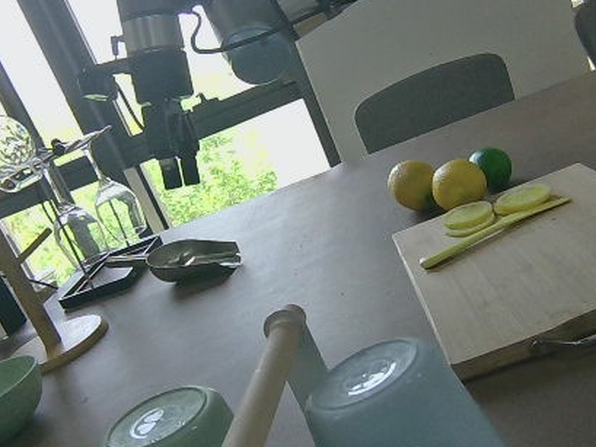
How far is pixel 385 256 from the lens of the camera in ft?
2.645

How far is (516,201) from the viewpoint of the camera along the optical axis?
2.406 feet

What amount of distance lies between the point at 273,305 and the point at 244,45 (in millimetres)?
316

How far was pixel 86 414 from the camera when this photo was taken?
2.417 feet

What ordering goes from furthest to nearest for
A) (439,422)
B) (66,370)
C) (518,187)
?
(66,370) > (518,187) > (439,422)

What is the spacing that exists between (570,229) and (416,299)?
6.33 inches

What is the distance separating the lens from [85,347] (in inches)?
36.84

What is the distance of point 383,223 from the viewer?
92.1 cm

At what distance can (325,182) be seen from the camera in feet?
4.156

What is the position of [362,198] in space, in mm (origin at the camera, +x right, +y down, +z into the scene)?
(102, -39, 1076)

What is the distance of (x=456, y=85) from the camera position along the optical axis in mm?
1843

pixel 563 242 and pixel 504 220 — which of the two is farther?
pixel 504 220

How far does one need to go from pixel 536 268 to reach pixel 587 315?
0.097 metres

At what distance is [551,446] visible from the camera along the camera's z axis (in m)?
0.410

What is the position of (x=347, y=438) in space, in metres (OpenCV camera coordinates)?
(0.017, 0.076, 0.237)

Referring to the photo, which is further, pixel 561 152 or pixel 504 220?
pixel 561 152

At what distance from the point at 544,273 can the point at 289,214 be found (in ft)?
2.046

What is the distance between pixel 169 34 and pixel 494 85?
1212mm

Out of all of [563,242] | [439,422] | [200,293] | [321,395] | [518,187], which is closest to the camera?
[439,422]

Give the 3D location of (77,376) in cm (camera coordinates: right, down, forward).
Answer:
(-27.4, 19.1, 85.2)

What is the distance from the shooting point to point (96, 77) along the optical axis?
84.9 cm

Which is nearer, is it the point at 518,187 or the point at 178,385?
the point at 178,385

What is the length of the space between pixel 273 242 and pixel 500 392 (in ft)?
1.988
